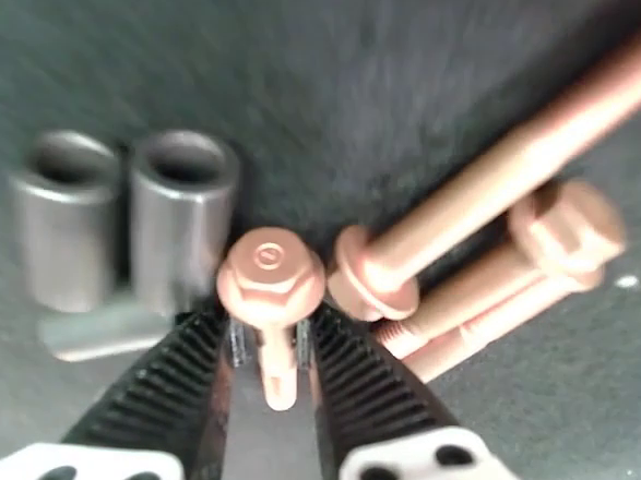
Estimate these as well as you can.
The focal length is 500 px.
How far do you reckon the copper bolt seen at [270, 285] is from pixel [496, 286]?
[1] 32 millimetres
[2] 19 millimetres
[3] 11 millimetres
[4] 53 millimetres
[4] 53 millimetres
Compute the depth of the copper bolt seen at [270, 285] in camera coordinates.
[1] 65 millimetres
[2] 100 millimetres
[2] 100 millimetres
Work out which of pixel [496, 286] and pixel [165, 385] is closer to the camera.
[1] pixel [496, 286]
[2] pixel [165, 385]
[2] pixel [165, 385]
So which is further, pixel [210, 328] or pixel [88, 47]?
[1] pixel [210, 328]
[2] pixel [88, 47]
[1] pixel [210, 328]
